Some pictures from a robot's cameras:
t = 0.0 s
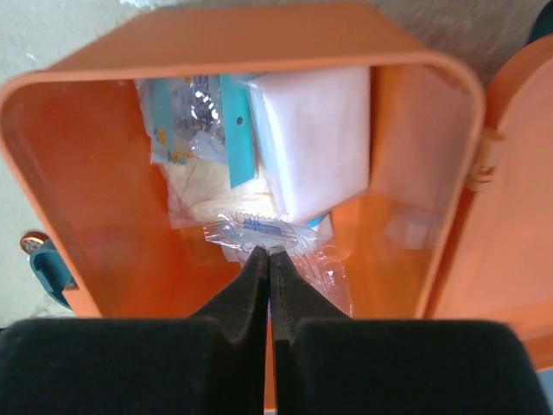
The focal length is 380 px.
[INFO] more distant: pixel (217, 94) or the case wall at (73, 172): pixel (217, 94)
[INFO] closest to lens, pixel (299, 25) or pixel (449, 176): pixel (449, 176)
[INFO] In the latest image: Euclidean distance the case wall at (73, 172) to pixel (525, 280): 25.4 cm
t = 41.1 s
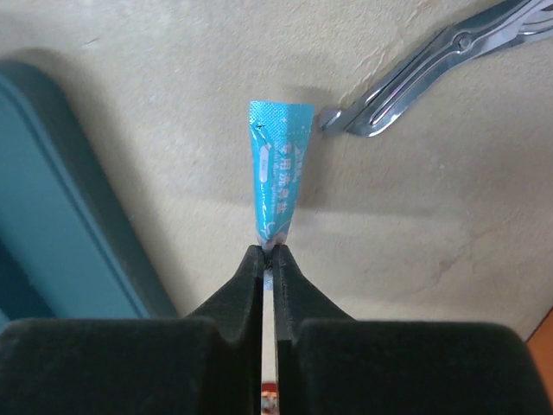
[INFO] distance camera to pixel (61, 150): 13.6 cm
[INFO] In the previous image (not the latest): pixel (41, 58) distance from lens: 22.7 cm
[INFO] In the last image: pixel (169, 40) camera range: 13.8 cm
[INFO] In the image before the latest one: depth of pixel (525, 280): 22.5 cm
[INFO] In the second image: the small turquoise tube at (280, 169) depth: 12.6 cm
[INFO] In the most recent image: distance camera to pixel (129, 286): 16.3 cm
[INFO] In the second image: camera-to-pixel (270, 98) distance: 14.6 cm
